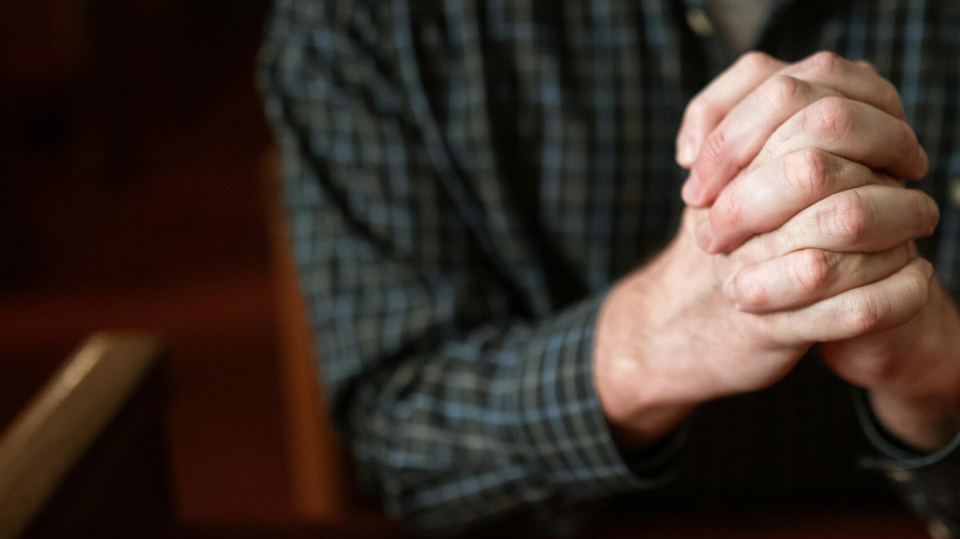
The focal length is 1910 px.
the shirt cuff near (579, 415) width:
8 cm.
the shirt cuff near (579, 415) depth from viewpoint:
89 cm.
